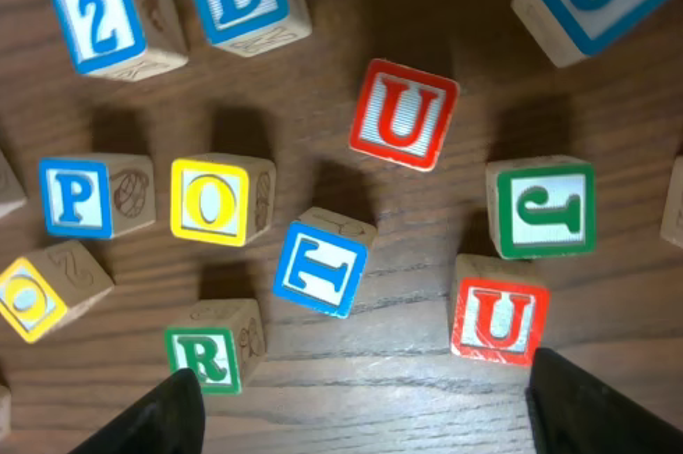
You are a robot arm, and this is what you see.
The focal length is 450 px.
Is the red-framed cube located at (407, 96) broader than 1 cm? Reply YES or NO.
Answer:
YES
quick one: does the red-framed cube located at (407, 96) move right or left to get to the light-wood cube located at (215, 344)?
Answer:
left
Is the width of the light-wood cube located at (215, 344) larger than 2.1 cm? Reply YES or NO.
Answer:
YES
Compared to the red-framed cube located at (407, 96), which way vertically is the light-wood cube located at (215, 344) in the image, down or up?
Answer:
down
To get the red-framed cube located at (407, 96) to the green-lettered cube located at (541, 187), which way does it have to go in the frame: down or up?
Answer:
down
